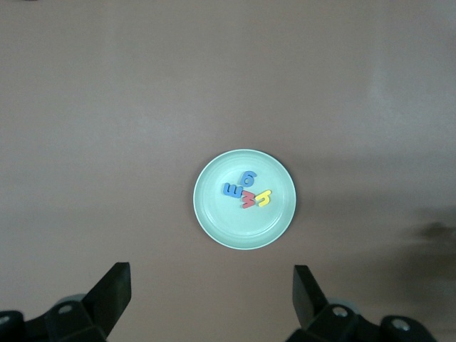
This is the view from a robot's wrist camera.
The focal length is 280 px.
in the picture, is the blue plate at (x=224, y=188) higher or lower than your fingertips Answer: higher
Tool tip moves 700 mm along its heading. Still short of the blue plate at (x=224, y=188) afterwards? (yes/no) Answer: no
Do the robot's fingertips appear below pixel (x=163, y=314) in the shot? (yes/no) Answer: no
